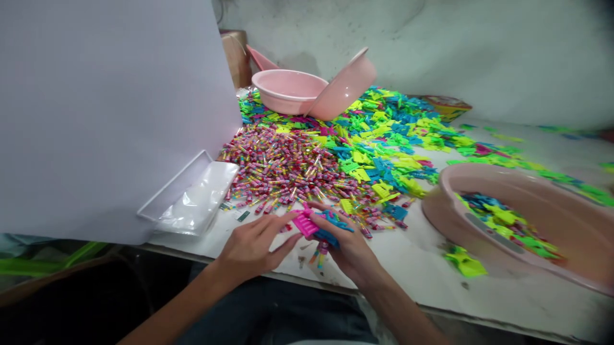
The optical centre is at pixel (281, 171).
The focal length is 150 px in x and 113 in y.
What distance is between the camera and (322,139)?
1.672 ft

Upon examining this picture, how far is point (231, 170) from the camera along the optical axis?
1.435ft

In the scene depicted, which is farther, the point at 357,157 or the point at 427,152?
the point at 427,152

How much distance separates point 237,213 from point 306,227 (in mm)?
205

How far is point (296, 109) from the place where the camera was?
2.097 feet

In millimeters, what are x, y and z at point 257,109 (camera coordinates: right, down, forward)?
(-112, -385, 707)

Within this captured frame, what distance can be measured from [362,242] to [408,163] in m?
0.529

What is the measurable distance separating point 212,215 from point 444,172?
1.890 feet

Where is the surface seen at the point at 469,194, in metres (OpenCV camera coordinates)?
(0.584, 0.095, 0.469)

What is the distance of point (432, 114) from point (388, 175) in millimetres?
671

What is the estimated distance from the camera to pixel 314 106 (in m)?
0.538

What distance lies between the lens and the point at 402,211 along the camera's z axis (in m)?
0.413

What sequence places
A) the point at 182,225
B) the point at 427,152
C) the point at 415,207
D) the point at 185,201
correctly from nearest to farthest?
1. the point at 182,225
2. the point at 185,201
3. the point at 415,207
4. the point at 427,152

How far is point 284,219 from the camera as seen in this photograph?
0.711 feet

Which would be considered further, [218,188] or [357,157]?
[357,157]

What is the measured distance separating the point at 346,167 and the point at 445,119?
903 millimetres

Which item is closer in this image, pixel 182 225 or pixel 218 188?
pixel 182 225

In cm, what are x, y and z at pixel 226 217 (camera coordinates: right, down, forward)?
(-13.4, 15.1, 36.8)

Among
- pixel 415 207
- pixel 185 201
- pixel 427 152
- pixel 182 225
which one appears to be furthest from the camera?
pixel 427 152

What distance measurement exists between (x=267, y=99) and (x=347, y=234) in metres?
0.698

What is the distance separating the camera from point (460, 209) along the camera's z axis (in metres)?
0.294

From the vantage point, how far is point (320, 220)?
24.1 centimetres

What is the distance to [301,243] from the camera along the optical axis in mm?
333
